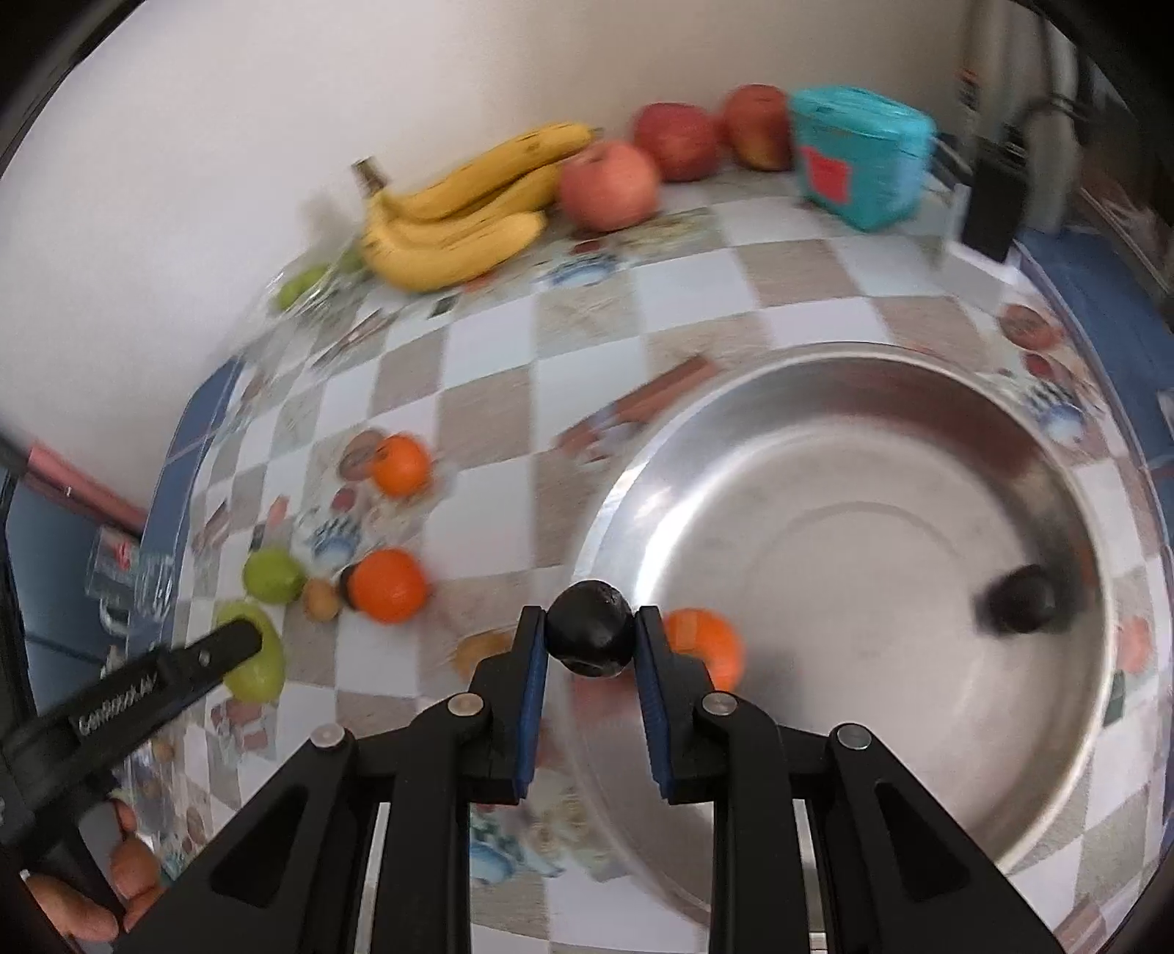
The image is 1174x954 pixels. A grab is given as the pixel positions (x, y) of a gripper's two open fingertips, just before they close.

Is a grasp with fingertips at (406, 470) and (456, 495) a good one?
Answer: No

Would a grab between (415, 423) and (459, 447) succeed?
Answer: No

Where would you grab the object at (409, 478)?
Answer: [[384, 510], [415, 434]]

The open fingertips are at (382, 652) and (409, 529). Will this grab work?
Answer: Yes

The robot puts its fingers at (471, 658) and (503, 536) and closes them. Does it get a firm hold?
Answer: No

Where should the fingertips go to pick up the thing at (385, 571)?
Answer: [[387, 645], [419, 538]]

